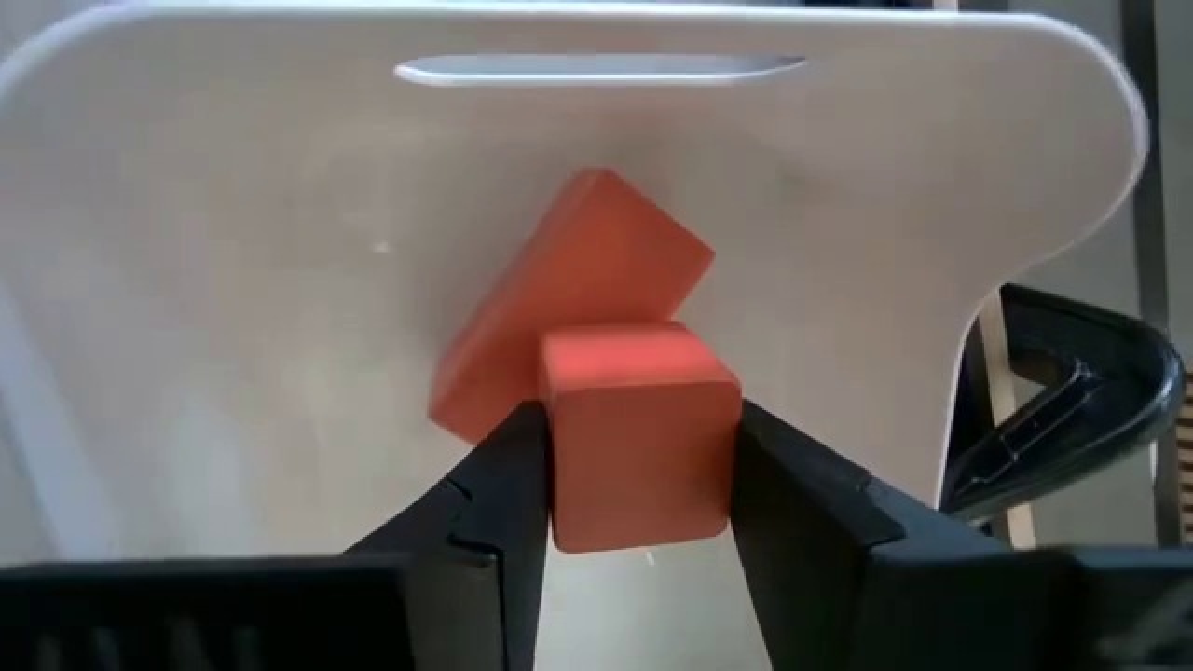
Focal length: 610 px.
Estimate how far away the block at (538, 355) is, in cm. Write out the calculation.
Actual size: about 5.4 cm
Endpoints: (472, 442), (653, 205)
Apparent size = sqrt((653 - 472)^2 + (442 - 205)^2) = 298 px
Depth = focal length * actual size / apparent size = 610 * 5.4 / 298 = 11.1 cm
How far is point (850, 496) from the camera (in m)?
0.07
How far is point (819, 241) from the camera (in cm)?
11.7
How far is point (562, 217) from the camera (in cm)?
10.6
